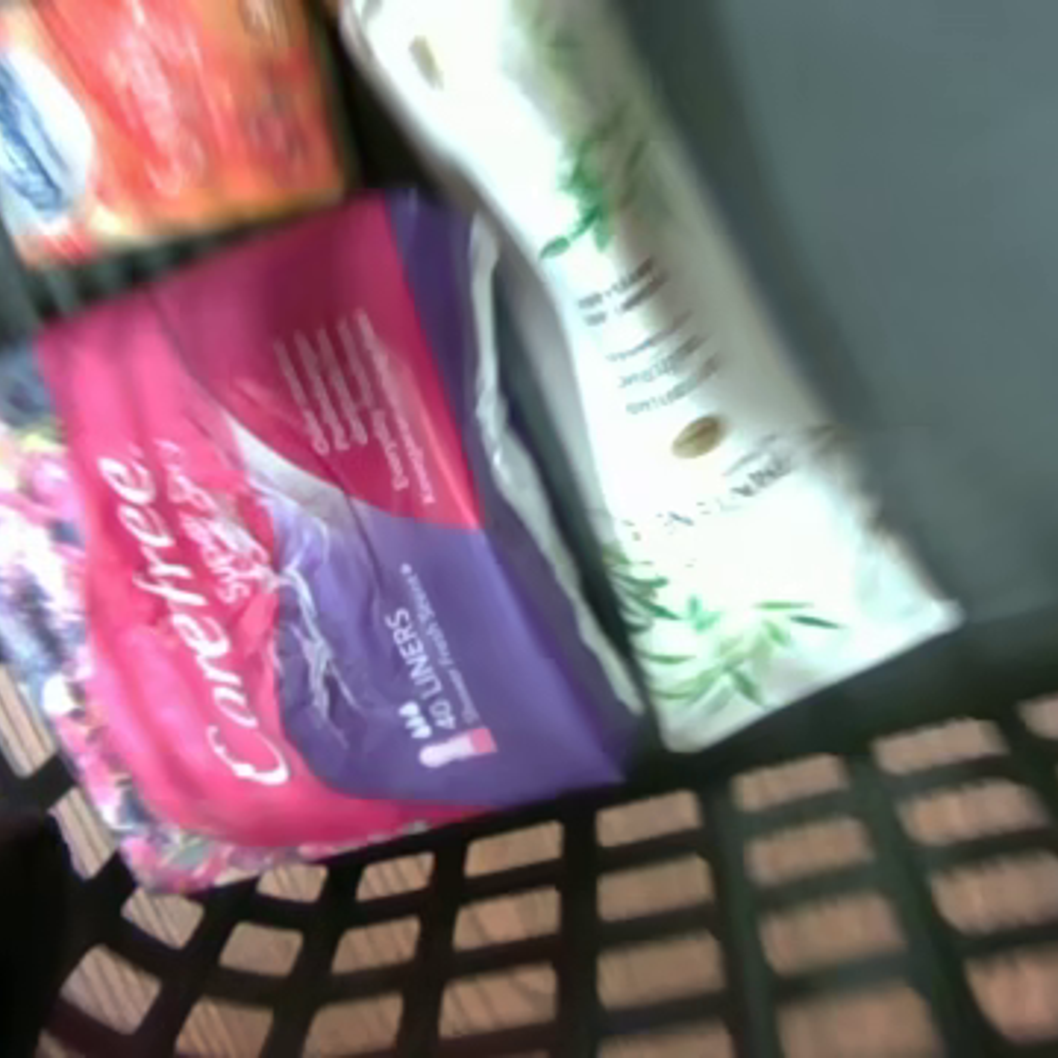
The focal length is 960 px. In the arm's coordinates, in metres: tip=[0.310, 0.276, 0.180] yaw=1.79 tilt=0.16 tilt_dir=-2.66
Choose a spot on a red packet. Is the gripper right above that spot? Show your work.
Red packet: at (148, 104)
Going straight down, the gripper lands at: (578, 517)
Error right in the image ≈ -0.092 m
Error up in the image ≈ 0.085 m
Image right, in the arm's axes = (cos(yaw), sin(yaw)) = (cos(1.79), sin(1.79)) = (-0.217, 0.976)
Image up, in the arm's axes = (-sin(yaw), cos(yaw)) = (-0.976, -0.217)
Move = error right × image right + error up × image up = -0.092 × (-0.217, 0.976) + 0.085 × (-0.976, -0.217) = (-0.063, -0.108) m
Target = tip + move = (0.310, 0.276) + (-0.063, -0.108) = (0.247, 0.168) m
Distance to move = √((-0.063)² + (-0.108)²) = 0.125 m
Lined up (within 0.02 m)? 0.125 ≥ 0.02, so no
